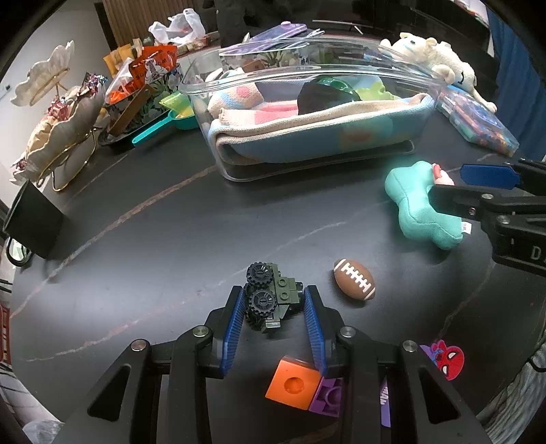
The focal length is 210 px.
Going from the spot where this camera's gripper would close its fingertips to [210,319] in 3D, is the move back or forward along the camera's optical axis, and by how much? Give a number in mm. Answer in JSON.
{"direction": "back", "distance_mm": 40}

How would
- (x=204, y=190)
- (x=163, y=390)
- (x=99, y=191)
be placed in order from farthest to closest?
(x=99, y=191) → (x=204, y=190) → (x=163, y=390)

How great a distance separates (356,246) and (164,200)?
0.174m

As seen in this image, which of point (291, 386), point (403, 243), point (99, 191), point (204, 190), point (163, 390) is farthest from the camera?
point (99, 191)

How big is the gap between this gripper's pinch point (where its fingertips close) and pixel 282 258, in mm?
25

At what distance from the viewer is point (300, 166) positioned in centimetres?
17.7

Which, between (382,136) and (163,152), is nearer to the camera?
(382,136)

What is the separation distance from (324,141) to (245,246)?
0.103m

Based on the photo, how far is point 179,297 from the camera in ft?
0.449

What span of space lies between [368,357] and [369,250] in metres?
0.092

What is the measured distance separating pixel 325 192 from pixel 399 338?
0.409 feet

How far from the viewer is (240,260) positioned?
14.6 centimetres

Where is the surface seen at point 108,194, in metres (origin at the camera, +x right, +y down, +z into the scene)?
(-0.211, -0.055, 0.204)

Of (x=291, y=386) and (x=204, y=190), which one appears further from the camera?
(x=204, y=190)

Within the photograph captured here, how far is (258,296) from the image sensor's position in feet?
0.380

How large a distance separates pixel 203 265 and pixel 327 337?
103 millimetres

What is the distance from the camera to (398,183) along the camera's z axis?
0.454 ft

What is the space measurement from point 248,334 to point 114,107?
35.3cm

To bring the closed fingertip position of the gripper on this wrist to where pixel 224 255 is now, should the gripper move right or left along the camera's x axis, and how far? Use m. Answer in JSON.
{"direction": "left", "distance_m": 0.035}

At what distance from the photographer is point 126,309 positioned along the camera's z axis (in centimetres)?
13.5

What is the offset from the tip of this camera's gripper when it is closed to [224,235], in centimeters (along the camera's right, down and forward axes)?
(-3.7, -3.6, 2.6)

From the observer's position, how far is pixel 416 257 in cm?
13.2

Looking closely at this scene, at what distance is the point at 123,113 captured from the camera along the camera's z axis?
206 millimetres

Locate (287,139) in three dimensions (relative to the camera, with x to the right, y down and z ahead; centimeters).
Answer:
(1.1, -7.2, 14.4)

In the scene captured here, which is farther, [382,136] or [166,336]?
[382,136]

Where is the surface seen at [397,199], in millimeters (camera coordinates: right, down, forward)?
(95, -29, 139)

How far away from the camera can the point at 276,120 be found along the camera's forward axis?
134 millimetres
